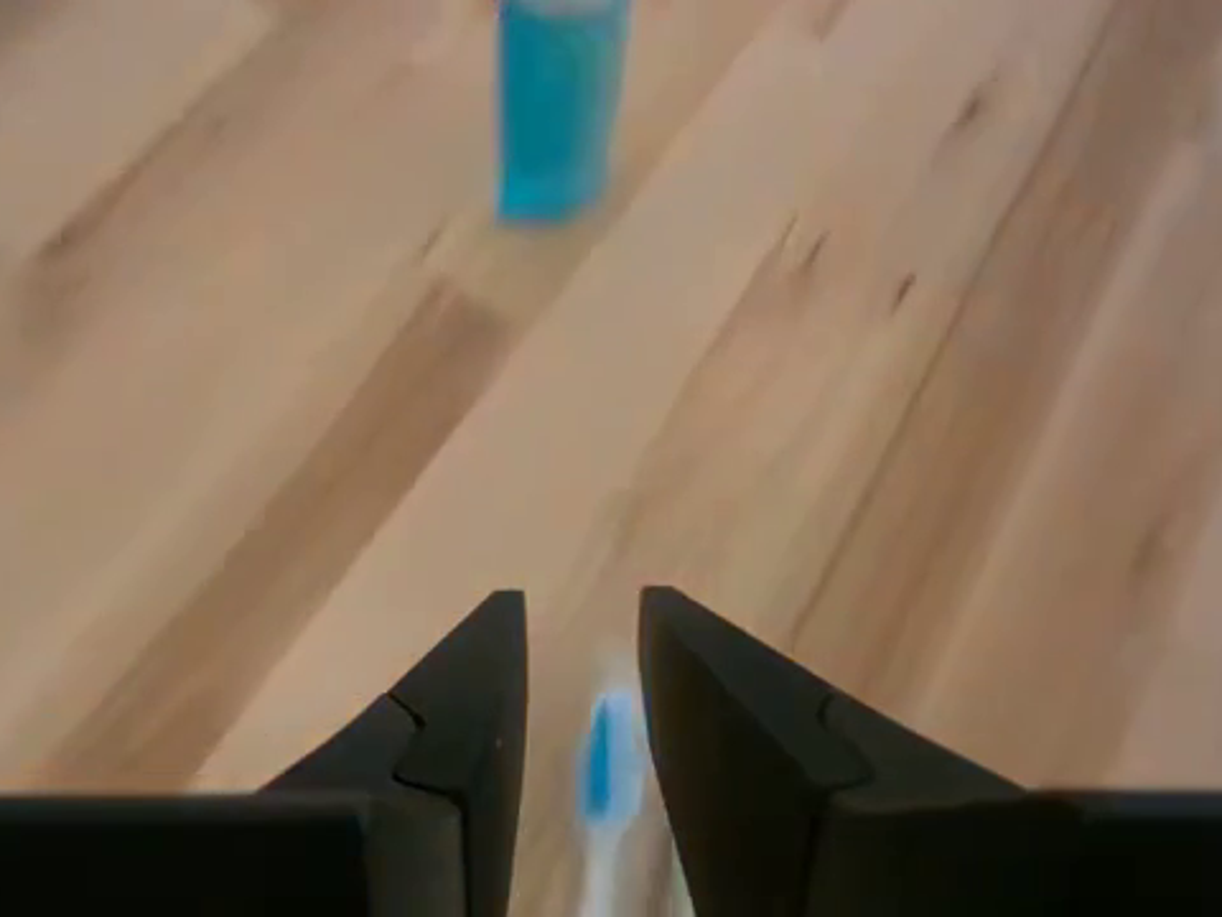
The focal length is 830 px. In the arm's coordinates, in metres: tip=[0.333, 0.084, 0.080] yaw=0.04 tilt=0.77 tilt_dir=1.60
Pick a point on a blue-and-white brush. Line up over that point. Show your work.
Blue-and-white brush: at (602, 757)
Spot straight below the gripper: (556, 705)
Offset right in the picture ~ 0.010 m
Offset up in the picture ~ -0.011 m
Picture right, in the arm's axes = (cos(yaw), sin(yaw)) = (cos(0.04), sin(0.04)) = (0.999, 0.040)
Picture up, in the arm's axes = (-sin(yaw), cos(yaw)) = (-0.040, 0.999)
Move = offset right * picture right + offset up * picture up = 0.010 * (0.999, 0.040) + (-0.011) * (-0.040, 0.999) = (0.010, -0.011) m
Goal = tip + move = (0.333, 0.084) + (0.010, -0.011) = (0.343, 0.073) m
Distance to move = sqrt(0.010**2 + (-0.011)**2) = 0.015 m
Lined up before the move (within 0.02 m)? 0.015 < 0.02, so yes
